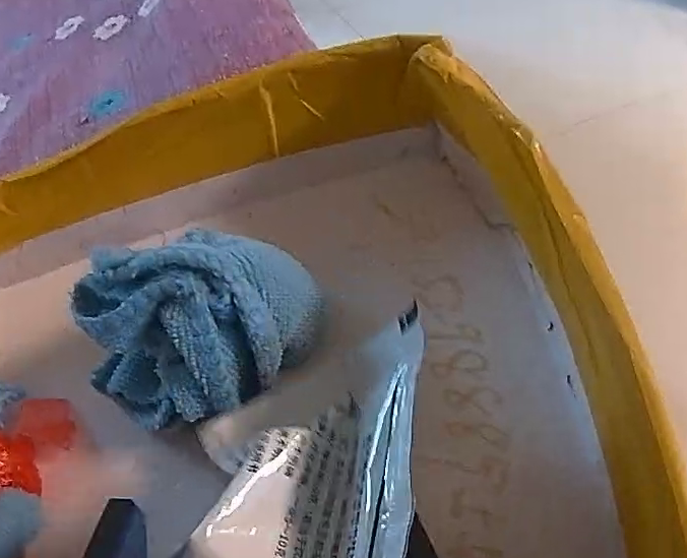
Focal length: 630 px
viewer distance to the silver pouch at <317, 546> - 10.0 cm
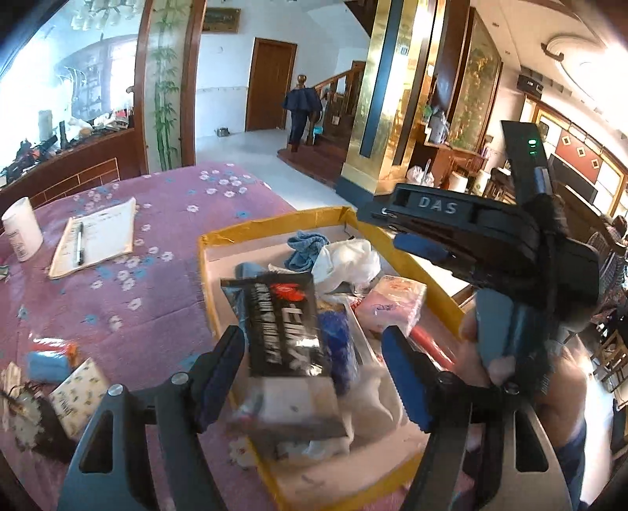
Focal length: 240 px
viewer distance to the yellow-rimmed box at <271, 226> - 32.2 cm
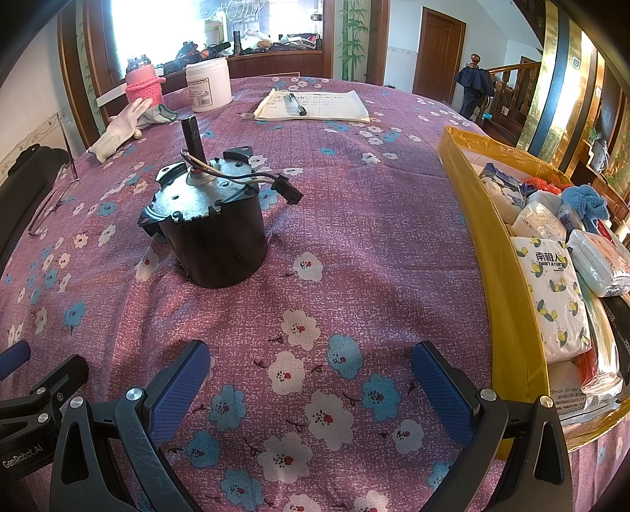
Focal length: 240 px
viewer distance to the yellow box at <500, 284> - 11.0 cm
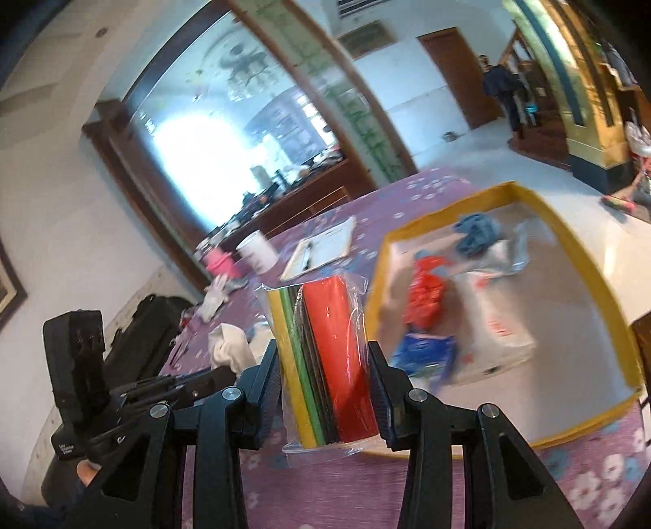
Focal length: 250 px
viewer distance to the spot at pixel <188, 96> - 140.8 cm
